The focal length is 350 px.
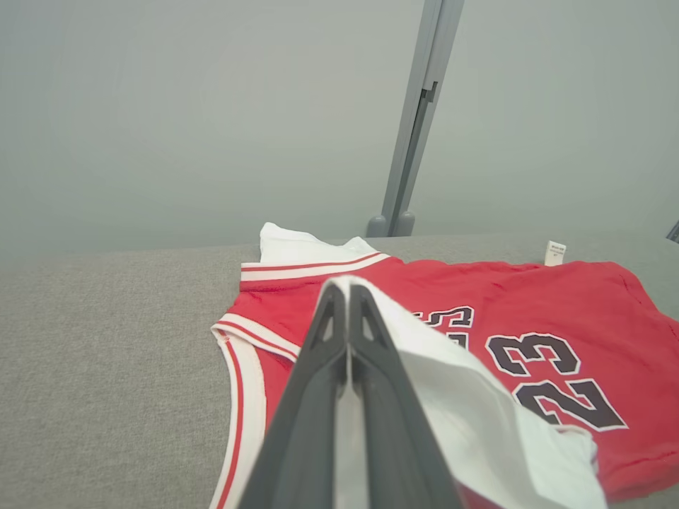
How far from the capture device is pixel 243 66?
0.526 m

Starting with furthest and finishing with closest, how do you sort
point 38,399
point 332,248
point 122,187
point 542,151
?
1. point 542,151
2. point 122,187
3. point 332,248
4. point 38,399

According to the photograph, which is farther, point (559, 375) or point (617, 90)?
point (617, 90)

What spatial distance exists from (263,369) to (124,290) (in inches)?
6.37

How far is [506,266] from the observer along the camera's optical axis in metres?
0.379

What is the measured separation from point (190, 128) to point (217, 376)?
0.444 metres

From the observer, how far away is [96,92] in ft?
1.631

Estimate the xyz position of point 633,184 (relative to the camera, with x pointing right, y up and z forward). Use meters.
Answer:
(0.776, 0.188, 0.865)

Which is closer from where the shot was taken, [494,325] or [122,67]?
[494,325]

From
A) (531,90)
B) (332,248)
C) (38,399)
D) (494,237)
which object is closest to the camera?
(38,399)

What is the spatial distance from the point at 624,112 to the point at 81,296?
1.023 meters

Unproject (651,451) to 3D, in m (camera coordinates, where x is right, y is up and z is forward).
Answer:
(0.215, -0.135, 0.213)

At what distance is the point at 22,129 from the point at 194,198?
0.245 meters

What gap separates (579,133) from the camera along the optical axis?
738 mm

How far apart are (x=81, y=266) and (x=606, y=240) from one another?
2.317 ft

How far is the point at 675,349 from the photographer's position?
0.970ft

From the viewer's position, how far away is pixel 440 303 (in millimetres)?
320

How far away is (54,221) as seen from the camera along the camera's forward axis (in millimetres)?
577

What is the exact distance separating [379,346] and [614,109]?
3.079 ft

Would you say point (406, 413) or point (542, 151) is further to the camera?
point (542, 151)

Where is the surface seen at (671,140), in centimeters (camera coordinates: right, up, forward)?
(83.1, 28.8, 80.8)

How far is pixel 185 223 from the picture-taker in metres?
0.637

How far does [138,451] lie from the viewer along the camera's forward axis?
0.656ft
